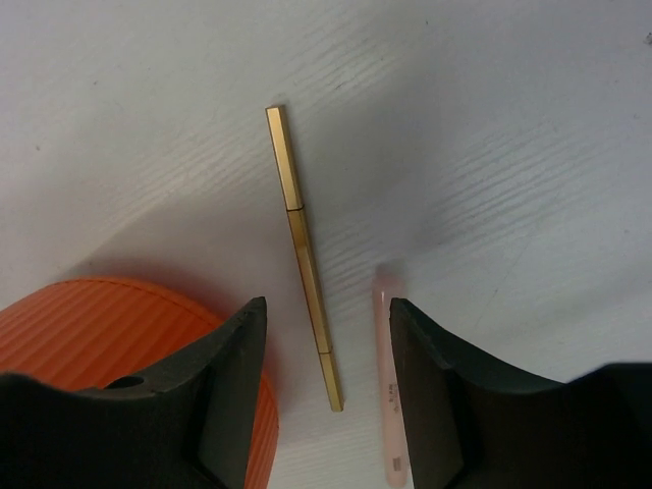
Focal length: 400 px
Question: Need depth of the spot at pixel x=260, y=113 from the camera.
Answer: Roughly 0.150 metres.

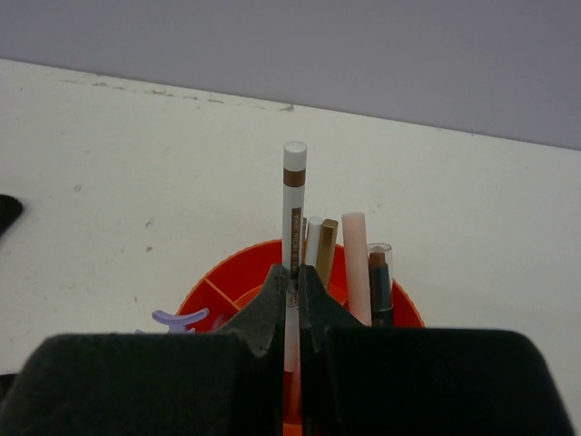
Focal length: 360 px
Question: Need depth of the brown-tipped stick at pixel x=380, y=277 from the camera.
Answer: Roughly 0.202 metres.

